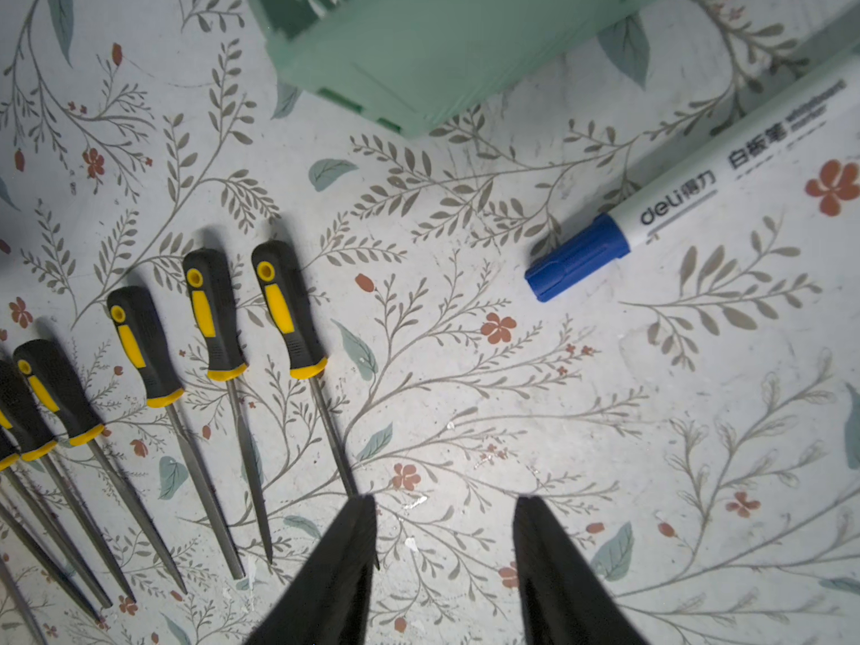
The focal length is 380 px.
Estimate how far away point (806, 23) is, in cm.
12.7
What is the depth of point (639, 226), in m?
0.137
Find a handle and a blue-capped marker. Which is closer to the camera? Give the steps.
Handle: at (132, 310), depth ≈ 19.7 cm
Blue-capped marker: at (782, 119), depth ≈ 12.1 cm
Compare the depths: 12.1 < 19.7
Closer to the camera: blue-capped marker
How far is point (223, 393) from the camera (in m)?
0.214
